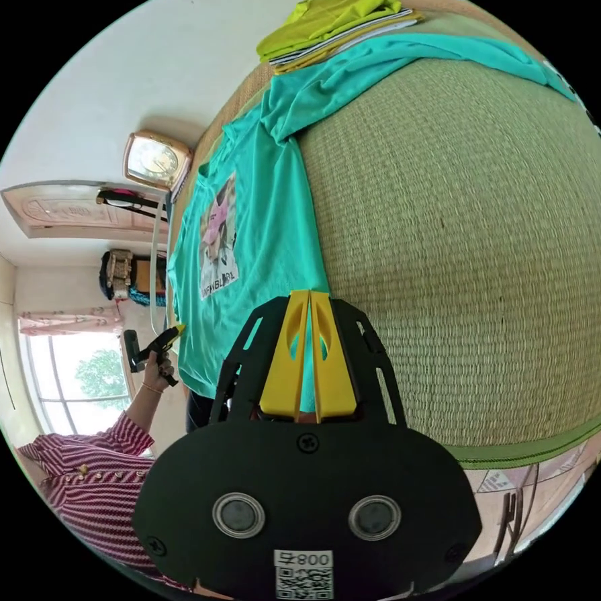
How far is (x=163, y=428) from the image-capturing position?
2.25 meters

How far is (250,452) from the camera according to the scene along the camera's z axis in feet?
0.14

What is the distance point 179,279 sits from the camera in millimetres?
560

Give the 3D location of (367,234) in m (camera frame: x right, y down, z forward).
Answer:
(0.059, -0.058, 0.152)

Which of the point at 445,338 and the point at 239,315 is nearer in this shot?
the point at 445,338

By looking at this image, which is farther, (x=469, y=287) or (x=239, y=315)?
(x=239, y=315)

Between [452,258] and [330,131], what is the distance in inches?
8.15

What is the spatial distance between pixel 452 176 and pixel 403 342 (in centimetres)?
13.9

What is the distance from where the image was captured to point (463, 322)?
0.325 ft

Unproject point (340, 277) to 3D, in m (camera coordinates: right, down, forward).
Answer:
(0.037, -0.021, 0.171)

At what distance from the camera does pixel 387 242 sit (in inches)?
5.52

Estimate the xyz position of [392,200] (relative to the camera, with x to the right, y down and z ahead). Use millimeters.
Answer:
(78, -85, 135)

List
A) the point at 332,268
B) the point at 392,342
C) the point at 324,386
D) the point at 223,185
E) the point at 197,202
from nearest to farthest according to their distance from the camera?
the point at 324,386 → the point at 392,342 → the point at 332,268 → the point at 223,185 → the point at 197,202

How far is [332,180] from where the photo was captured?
0.580ft

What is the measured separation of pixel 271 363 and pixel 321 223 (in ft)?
0.53

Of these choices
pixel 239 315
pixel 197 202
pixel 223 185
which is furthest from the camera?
pixel 197 202

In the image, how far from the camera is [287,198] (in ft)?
0.71

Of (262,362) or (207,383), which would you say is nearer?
(262,362)

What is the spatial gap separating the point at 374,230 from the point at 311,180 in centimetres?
10.9

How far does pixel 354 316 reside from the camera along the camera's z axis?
0.315ft

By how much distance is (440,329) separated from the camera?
0.363ft

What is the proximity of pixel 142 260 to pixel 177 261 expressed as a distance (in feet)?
7.07

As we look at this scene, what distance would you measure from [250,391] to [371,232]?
150 mm
